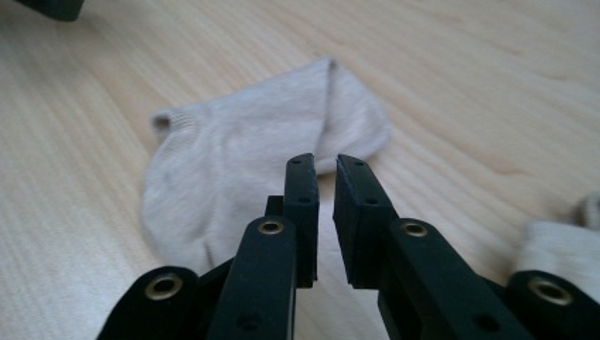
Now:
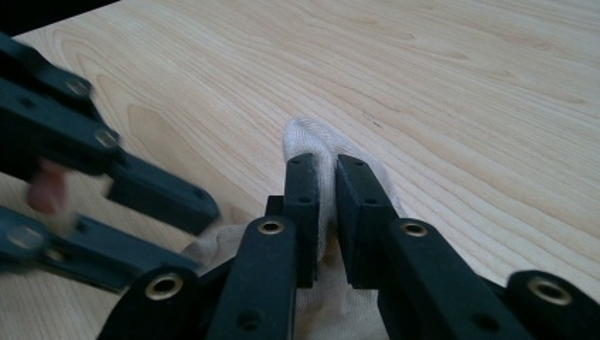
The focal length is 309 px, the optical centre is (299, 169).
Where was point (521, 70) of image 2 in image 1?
[471, 17]
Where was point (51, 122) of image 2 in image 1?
moved
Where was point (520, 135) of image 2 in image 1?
[453, 77]
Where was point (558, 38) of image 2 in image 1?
out of view
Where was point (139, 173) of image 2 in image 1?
moved
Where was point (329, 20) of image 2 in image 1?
out of view
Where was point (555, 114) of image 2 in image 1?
[491, 61]
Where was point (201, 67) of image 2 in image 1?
out of view
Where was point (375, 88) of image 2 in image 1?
[324, 19]
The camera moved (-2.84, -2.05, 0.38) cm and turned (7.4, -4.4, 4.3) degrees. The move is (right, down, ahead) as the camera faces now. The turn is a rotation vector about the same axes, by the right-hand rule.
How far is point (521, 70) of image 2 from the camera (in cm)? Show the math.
Same point in image 1: (471, 17)
Lens distortion: small
Corrected for the turn = (471, 17) rotated by (-7.4, 4.4, -4.3) degrees = (482, 45)
Parallax in x = 482 − 521 = -39 px
Pixels from centre = 482 − 299 = 183 px
Depth = (focal length × move right − pixels from centre × move ahead) ÷ parallax = (309 × (-2.84) − 183 × 0.38) ÷ (-39) = (-877.56 − 69.54) ÷ (-39) = -947.1 ÷ (-39) = 24.3 cm
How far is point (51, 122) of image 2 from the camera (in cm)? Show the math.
Same point in image 1: it moved, so can't triangulate
Depth ≈ 10.3 cm
